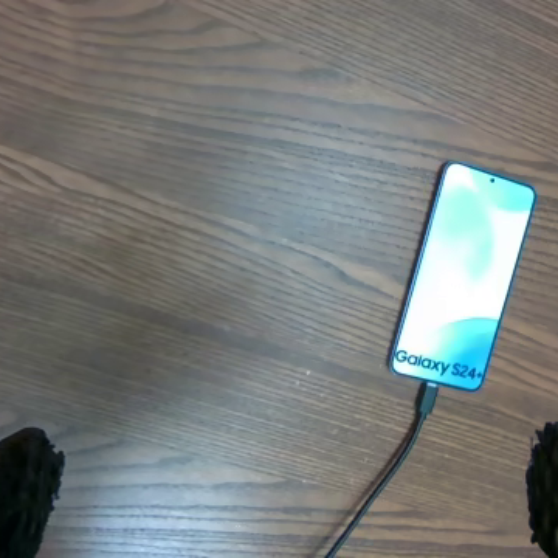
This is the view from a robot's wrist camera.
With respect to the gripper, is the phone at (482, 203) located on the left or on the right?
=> right
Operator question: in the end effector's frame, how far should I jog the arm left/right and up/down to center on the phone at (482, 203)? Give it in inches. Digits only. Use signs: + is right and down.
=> [5.2, 1.5]
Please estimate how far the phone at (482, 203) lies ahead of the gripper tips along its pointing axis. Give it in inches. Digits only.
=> 10.9
